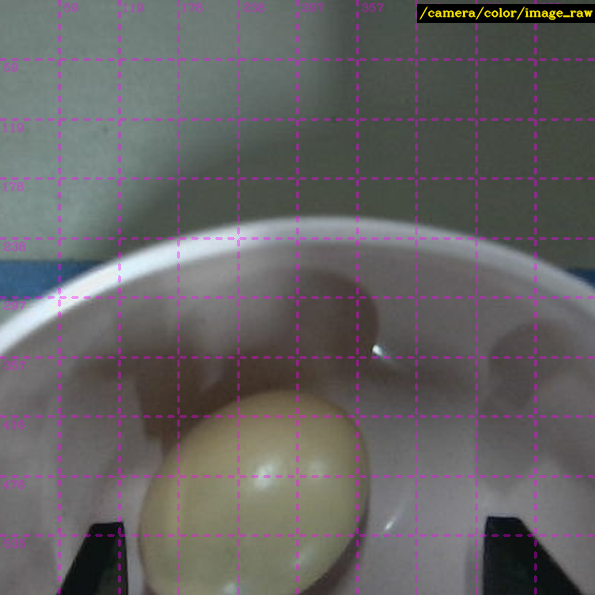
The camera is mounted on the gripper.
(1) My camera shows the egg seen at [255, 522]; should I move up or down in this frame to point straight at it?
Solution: up
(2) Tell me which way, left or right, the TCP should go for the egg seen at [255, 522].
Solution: left
